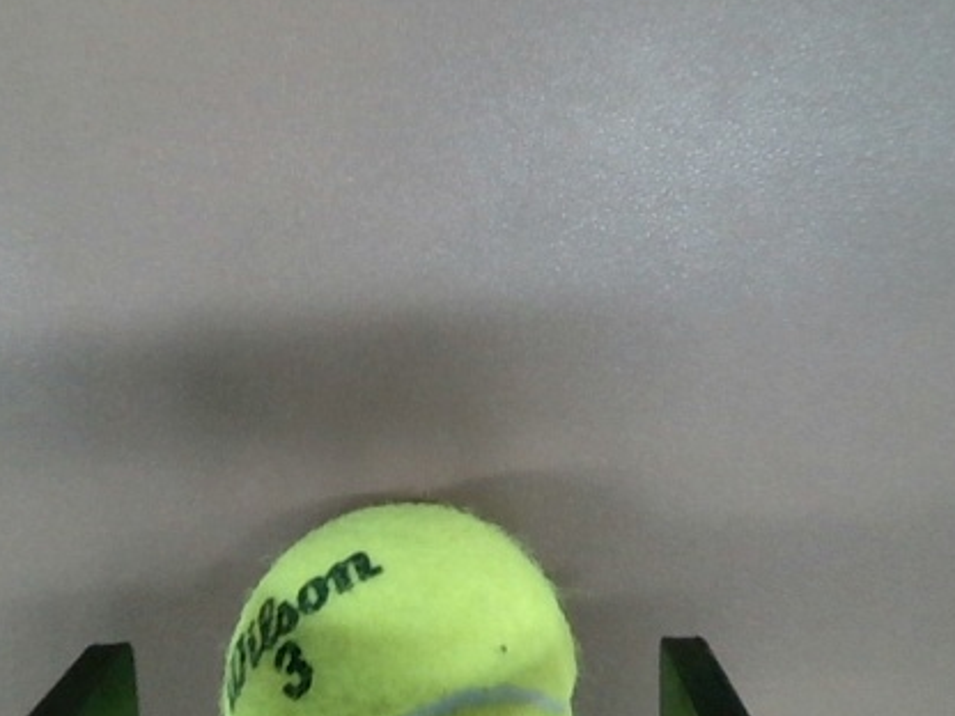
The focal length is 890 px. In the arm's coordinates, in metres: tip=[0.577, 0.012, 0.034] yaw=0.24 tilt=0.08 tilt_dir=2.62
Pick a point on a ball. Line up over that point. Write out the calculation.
Ball: pixel (398, 680)
Where the gripper would land: (399, 657)
Gap right in the picture ≈ 0.001 m
Gap up in the picture ≈ 0.001 m
Picture right, in the arm's axes = (cos(yaw), sin(yaw)) = (cos(0.24), sin(0.24)) = (0.971, 0.238)
Picture up, in the arm's axes = (-sin(yaw), cos(yaw)) = (-0.238, 0.971)
Move = gap right × picture right + gap up × picture up = 0.001 × (0.971, 0.238) + 0.001 × (-0.238, 0.971) = (0.001, 0.001) m
Target = tip + move = (0.577, 0.012) + (0.001, 0.001) = (0.578, 0.013) m
Distance to move = √(0.001² + 0.001²) = 0.001 m
Lined up already (within 0.02 m)? 0.001 < 0.02, so yes
